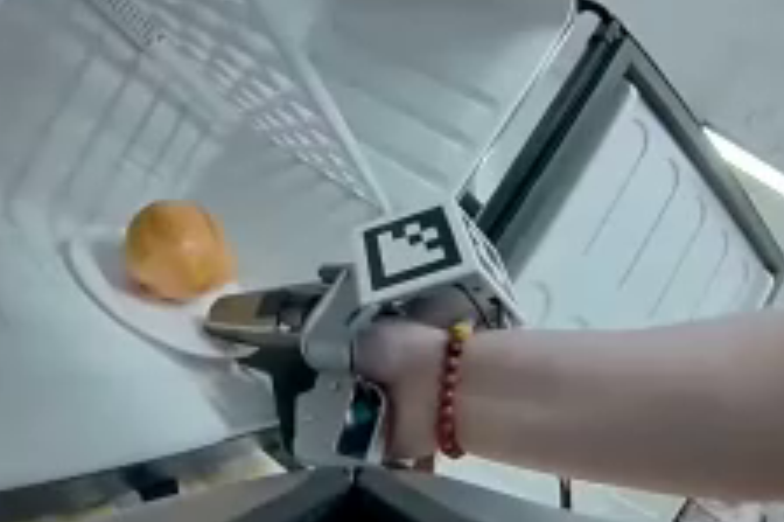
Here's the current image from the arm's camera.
<question>How wide is the orange food at (176, 246), for grasping purposes in cm?</question>
<answer>Just about 6.9 cm.</answer>
<question>How long would a straight line from the orange food at (176, 246) to the white plate at (99, 257) be in cm?</question>
<answer>5.7 cm or so.</answer>
<question>distance camera the white plate at (99, 257)
Give it in cm.</question>
<answer>Approximately 34.3 cm.</answer>
